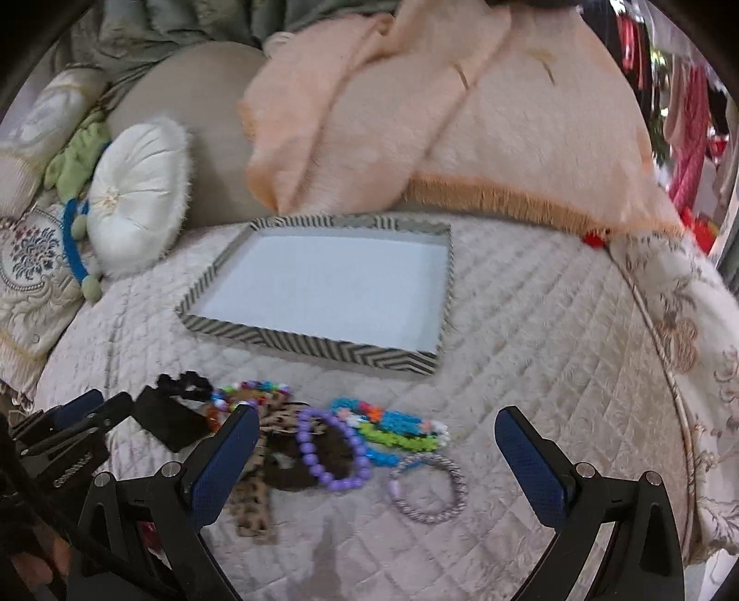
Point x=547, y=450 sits 72mm from the camera.
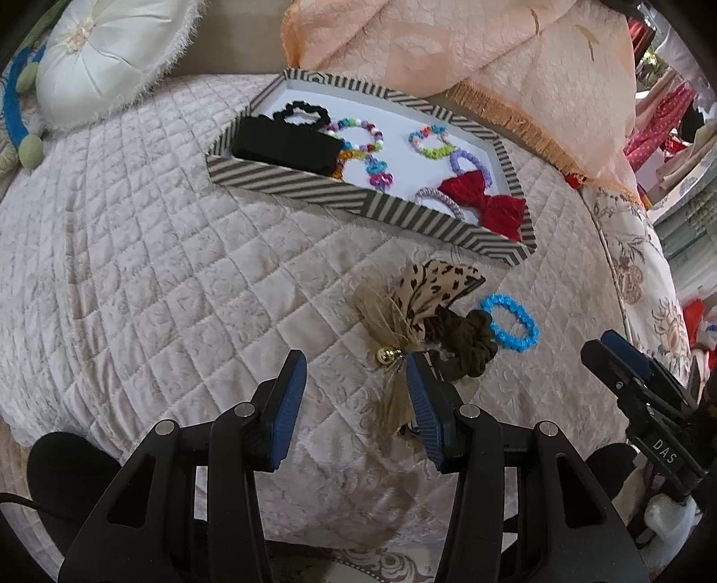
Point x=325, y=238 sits 225mm from the camera.
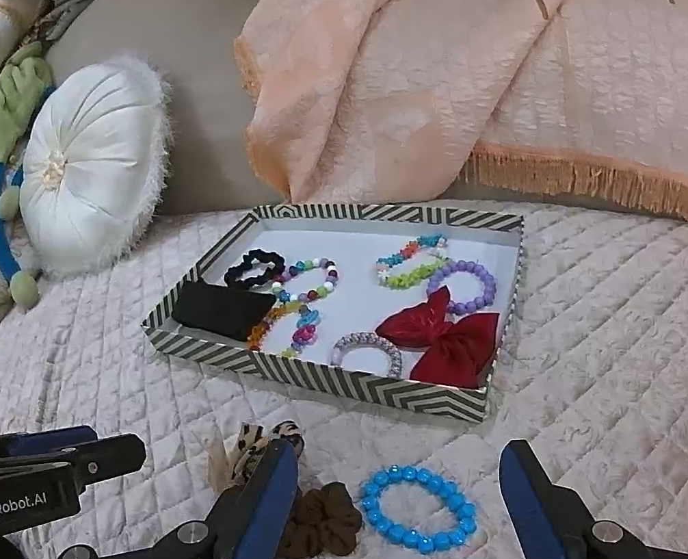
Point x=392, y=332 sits 331mm from the camera.
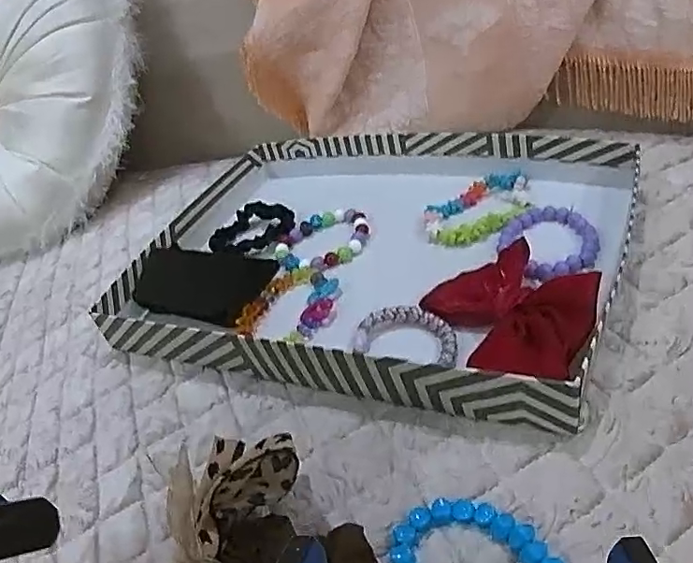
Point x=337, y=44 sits 510mm from the camera.
